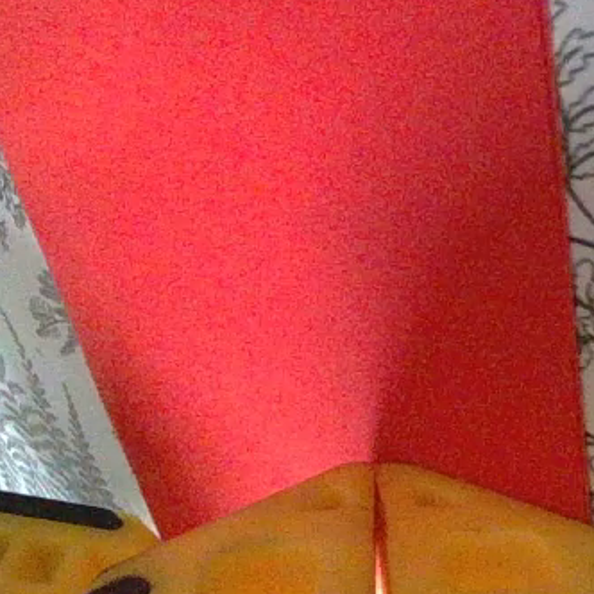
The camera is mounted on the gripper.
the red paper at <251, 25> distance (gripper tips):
2.4 in
